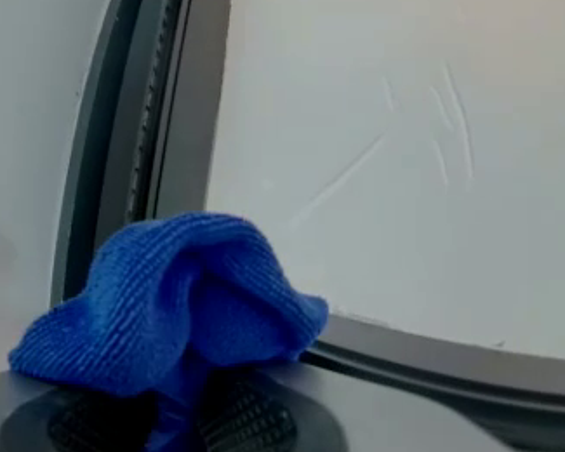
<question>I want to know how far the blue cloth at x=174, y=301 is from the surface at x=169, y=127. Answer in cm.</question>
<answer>14.2 centimetres.</answer>
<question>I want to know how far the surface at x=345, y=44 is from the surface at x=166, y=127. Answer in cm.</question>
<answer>14.6 centimetres.</answer>
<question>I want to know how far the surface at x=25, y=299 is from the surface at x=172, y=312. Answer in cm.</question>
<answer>20.5 centimetres.</answer>
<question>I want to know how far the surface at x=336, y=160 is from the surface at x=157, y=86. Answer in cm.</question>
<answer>13.0 centimetres.</answer>
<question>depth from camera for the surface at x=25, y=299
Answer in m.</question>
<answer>0.145 metres.</answer>
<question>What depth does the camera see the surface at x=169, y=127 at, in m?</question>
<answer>0.162 metres.</answer>
